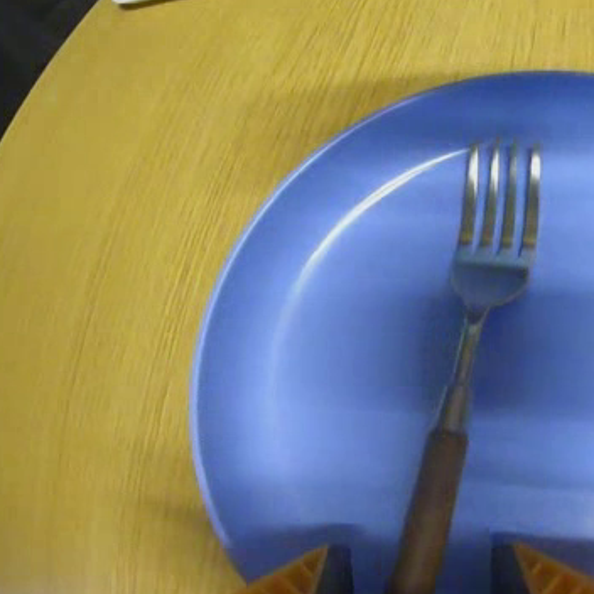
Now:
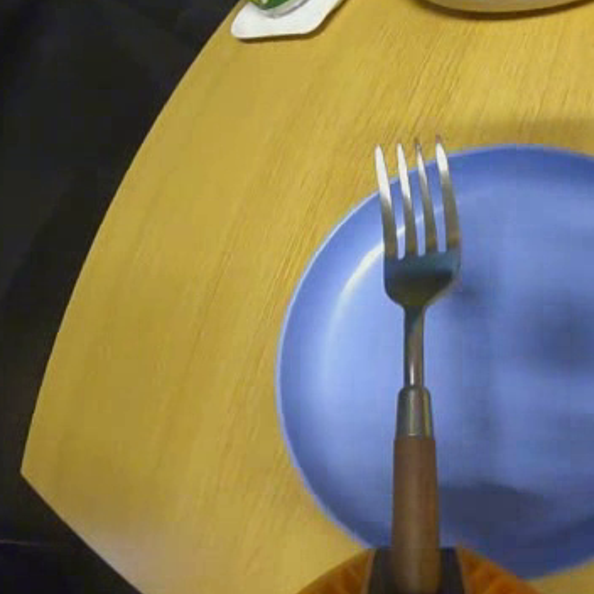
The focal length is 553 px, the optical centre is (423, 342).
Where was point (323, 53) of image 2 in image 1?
[226, 5]
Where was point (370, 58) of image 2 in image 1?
[289, 4]
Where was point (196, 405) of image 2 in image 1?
[88, 477]
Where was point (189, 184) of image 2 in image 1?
[57, 175]
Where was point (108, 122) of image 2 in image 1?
out of view
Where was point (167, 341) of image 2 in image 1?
[39, 387]
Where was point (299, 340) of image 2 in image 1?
[228, 375]
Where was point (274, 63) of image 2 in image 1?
[164, 25]
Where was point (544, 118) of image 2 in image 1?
[541, 52]
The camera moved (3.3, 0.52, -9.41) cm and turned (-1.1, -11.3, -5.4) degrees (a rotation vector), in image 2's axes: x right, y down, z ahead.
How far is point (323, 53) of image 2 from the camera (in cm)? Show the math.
Same point in image 1: (226, 5)
Lens distortion: too large to triangulate
Depth by eye ≈ 37.1 cm
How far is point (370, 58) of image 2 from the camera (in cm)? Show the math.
Same point in image 1: (289, 4)
Lens distortion: too large to triangulate
Depth by eye ≈ 34.4 cm
